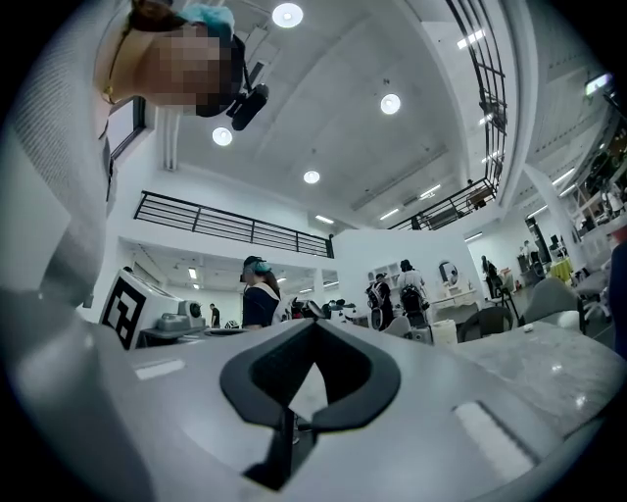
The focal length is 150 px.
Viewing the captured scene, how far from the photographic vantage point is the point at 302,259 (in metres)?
4.57

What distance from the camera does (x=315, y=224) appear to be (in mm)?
7241

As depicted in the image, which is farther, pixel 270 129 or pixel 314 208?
pixel 314 208

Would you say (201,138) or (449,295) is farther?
(201,138)

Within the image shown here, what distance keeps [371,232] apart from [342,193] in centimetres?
319.2

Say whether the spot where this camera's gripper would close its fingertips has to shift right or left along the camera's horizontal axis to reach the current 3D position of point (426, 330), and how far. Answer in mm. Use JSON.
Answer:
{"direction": "right", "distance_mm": 1477}

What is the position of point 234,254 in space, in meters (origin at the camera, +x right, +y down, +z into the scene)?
(-2.037, 0.196, 3.403)

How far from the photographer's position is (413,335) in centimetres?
162.6

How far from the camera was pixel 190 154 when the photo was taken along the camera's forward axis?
3.33 metres

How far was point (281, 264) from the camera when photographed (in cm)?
412.0

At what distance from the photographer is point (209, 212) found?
3.39 meters

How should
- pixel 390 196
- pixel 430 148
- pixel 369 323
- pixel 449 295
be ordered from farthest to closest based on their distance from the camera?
pixel 390 196
pixel 430 148
pixel 369 323
pixel 449 295

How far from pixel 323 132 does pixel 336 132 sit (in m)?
0.41

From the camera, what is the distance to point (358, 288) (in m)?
4.22

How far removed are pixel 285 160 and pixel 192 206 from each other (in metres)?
3.40

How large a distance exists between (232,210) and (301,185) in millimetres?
3045

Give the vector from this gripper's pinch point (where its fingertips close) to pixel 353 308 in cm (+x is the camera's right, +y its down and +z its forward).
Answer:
(104.0, 169.7, 384.3)

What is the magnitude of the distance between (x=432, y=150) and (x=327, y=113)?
14.469ft

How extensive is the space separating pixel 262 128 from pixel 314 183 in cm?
297.4

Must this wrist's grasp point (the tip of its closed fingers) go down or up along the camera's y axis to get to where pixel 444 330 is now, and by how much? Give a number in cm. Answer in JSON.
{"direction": "down", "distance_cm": 24.4}

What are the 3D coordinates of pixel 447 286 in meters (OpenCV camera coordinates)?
(2.801, 0.864, 2.515)

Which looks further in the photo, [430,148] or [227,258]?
[430,148]

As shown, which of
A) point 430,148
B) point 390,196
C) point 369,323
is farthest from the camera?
point 390,196

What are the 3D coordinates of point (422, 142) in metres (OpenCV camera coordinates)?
(3.961, -3.884, 4.147)

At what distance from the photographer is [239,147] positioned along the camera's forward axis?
13.212ft

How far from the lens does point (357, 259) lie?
4497mm

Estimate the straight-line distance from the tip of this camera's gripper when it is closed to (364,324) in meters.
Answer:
4.07
